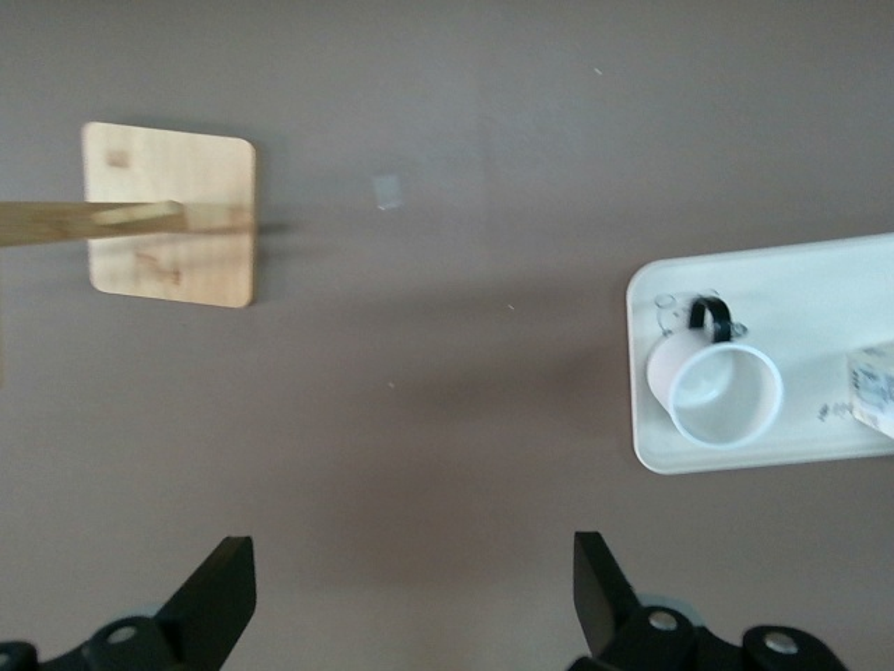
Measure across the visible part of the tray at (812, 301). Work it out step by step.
Real size ≈ 22.9 cm
Edges: (630, 367), (866, 346)
Size in the image = √((866 - 630)² + (367 - 346)²) = 237 px
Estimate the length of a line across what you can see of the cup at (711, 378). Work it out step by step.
Real size ≈ 12.3 cm
Edges: (673, 333), (759, 436)
Size in the image = √((759 - 673)² + (436 - 333)²) = 134 px
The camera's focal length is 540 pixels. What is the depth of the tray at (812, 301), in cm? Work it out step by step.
Distance = focal length × real size / size in the image = 540 × 22.9 / 237 = 52.2 cm
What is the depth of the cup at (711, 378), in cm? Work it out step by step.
Distance = focal length × real size / size in the image = 540 × 12.3 / 134 = 49.6 cm
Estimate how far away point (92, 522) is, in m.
0.611
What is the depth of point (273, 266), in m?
0.534
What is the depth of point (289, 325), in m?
0.547
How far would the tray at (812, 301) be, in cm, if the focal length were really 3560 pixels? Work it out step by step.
Distance = focal length × real size / size in the image = 3560 × 22.9 / 237 = 344.0 cm
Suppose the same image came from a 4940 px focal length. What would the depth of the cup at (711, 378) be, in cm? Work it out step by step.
Distance = focal length × real size / size in the image = 4940 × 12.3 / 134 = 453.4 cm
